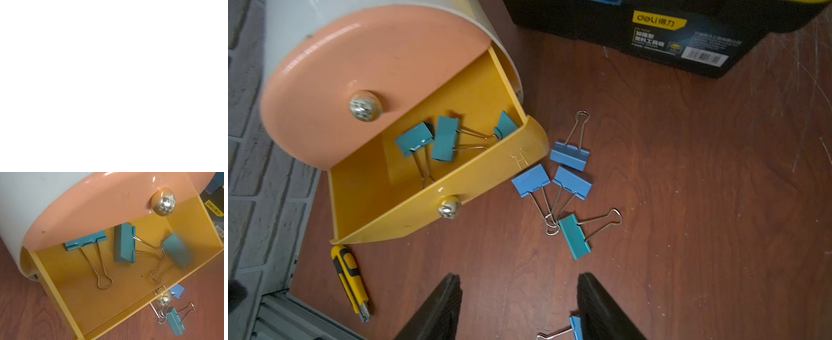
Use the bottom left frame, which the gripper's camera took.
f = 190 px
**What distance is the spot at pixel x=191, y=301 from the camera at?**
around 40.0 cm

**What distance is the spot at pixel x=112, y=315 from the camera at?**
around 23.5 cm

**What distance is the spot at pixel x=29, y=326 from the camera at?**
around 30.5 cm

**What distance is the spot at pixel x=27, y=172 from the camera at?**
around 14.1 cm

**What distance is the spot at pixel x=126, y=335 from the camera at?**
around 33.5 cm

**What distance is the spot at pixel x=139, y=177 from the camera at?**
around 13.5 cm

